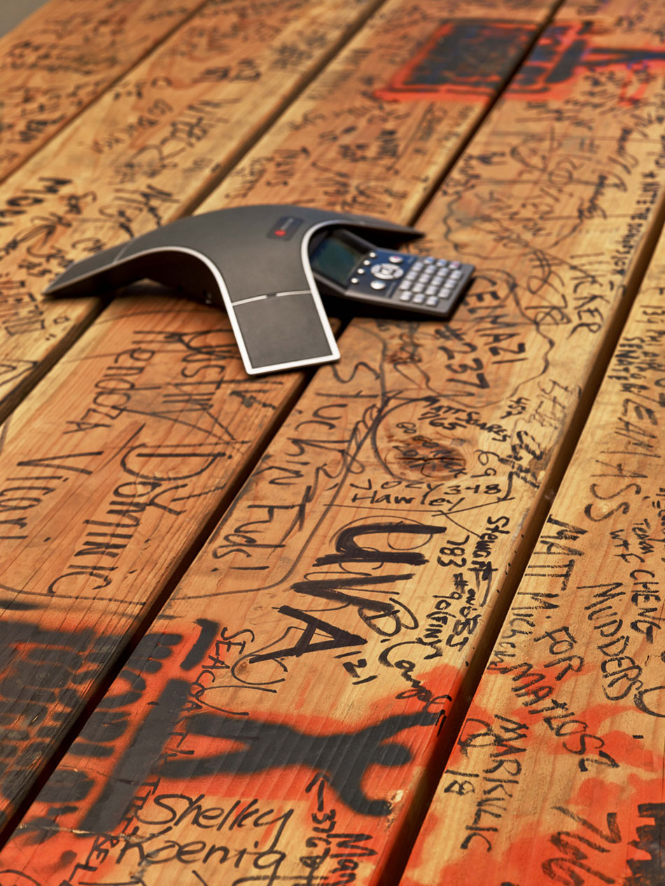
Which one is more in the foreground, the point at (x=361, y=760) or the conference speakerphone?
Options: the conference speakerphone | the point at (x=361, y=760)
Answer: the point at (x=361, y=760)
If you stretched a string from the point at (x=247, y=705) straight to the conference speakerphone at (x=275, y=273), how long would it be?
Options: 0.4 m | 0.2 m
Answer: 0.4 m
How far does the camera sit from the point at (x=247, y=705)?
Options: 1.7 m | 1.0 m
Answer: 1.0 m
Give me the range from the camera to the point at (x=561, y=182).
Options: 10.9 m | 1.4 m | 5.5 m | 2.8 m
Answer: 1.4 m
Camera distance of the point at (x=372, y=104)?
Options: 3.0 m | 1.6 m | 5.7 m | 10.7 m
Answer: 1.6 m
